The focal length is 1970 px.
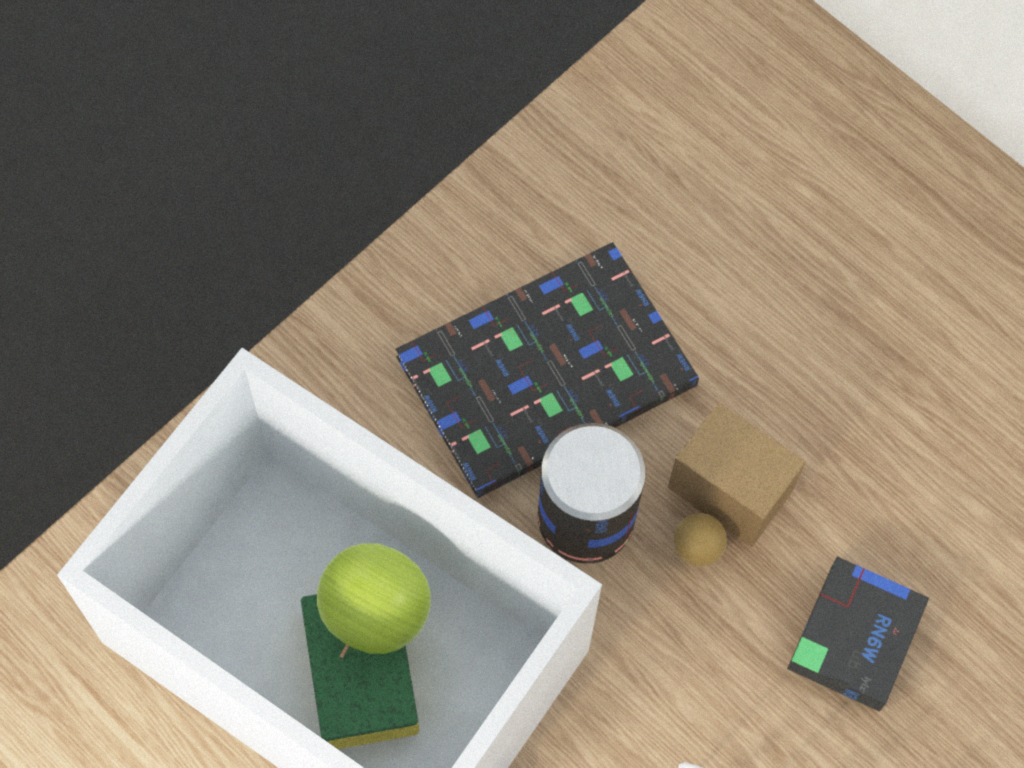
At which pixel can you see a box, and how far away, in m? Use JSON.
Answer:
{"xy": [858, 634], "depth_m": 1.442}

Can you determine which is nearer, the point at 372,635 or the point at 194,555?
the point at 372,635

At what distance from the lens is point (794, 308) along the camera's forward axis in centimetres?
157.2

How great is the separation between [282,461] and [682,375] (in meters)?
0.317

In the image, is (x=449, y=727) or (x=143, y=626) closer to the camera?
(x=143, y=626)

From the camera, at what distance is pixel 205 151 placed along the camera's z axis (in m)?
2.339

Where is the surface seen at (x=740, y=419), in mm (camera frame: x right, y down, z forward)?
(170, 26, 1462)

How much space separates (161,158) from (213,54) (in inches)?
6.06

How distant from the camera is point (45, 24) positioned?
2404mm

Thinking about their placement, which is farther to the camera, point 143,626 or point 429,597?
point 429,597

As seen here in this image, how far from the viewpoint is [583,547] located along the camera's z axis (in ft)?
4.746

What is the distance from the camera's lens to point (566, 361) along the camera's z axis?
1.533 meters

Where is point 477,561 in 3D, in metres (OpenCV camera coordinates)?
(-0.025, 0.126, 1.399)

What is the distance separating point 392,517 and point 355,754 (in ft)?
0.569

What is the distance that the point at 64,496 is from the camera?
2169mm

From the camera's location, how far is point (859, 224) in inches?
63.08

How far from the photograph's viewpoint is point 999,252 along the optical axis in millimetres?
1595

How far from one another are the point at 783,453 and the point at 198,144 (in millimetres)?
1112
